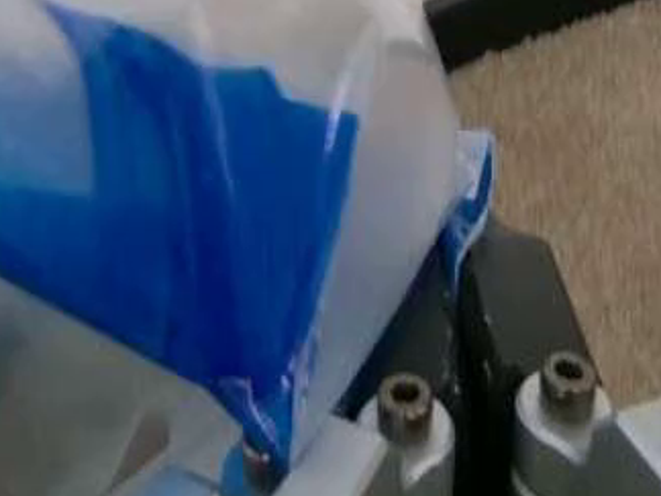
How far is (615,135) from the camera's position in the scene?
431 mm

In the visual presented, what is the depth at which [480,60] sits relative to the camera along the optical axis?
48.7cm

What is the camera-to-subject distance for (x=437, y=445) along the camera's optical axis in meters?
0.09

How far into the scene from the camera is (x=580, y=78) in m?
0.46

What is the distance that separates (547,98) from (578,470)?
0.40m

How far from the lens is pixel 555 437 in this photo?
0.288ft

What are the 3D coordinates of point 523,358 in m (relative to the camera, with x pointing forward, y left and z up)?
(0.098, -0.029, -0.012)

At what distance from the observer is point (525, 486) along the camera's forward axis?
92 millimetres

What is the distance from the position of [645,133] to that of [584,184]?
0.178 ft

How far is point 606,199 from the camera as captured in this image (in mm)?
408

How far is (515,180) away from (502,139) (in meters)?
0.03

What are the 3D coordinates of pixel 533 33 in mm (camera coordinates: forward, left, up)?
(484, -152, 120)

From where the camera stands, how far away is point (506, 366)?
97 millimetres

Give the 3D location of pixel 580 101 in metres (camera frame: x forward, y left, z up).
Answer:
(0.451, -0.174, 0.077)

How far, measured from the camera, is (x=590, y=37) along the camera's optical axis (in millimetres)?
478
